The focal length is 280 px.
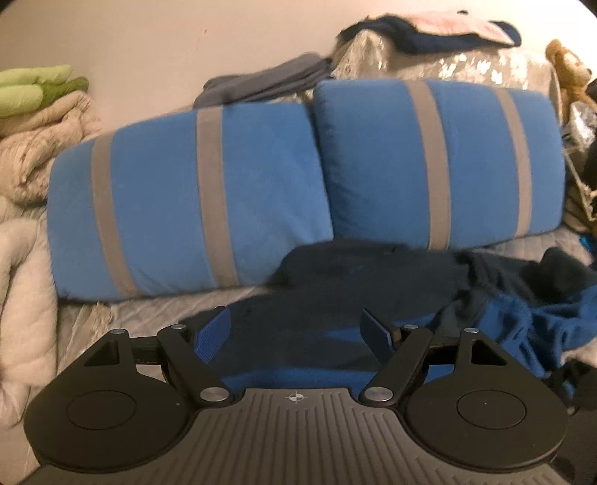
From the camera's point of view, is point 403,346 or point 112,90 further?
point 112,90

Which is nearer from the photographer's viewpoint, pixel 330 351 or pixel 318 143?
pixel 330 351

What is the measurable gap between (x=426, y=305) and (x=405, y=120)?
295 mm

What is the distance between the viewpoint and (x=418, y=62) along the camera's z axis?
1.473ft

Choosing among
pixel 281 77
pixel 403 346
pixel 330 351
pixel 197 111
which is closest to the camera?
pixel 403 346

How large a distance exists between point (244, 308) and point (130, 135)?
351mm

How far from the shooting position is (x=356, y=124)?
411 millimetres

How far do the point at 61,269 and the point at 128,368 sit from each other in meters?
0.522

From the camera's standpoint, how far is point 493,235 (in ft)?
1.449

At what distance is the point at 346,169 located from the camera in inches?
16.89

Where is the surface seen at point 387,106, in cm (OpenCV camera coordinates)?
(14.8, -23.7, 40.1)

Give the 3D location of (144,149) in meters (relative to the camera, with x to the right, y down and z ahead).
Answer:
(-0.255, -0.165, 0.387)

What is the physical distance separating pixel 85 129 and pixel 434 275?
2.857ft

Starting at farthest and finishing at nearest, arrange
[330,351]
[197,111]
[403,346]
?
[197,111], [330,351], [403,346]

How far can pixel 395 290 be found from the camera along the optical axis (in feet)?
1.167

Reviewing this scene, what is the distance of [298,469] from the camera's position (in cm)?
3.9

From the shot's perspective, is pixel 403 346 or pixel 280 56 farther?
pixel 280 56

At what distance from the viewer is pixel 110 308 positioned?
0.428m

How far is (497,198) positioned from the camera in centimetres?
41.6

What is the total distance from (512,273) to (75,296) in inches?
31.32

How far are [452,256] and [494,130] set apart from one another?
0.259 meters

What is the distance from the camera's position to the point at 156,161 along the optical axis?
1.284 ft

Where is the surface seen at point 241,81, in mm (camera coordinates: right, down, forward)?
(-122, -358, 505)
